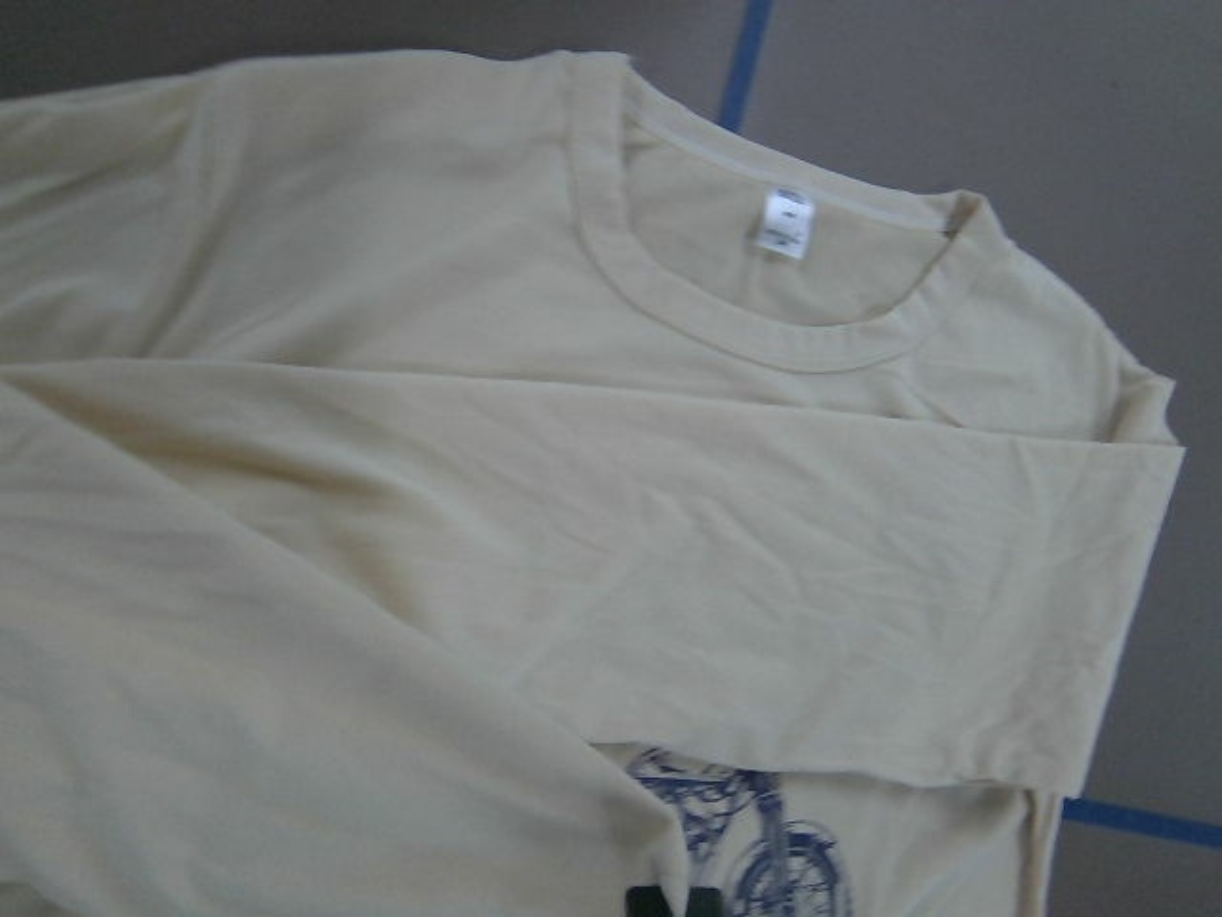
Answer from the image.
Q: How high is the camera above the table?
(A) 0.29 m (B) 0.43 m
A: A
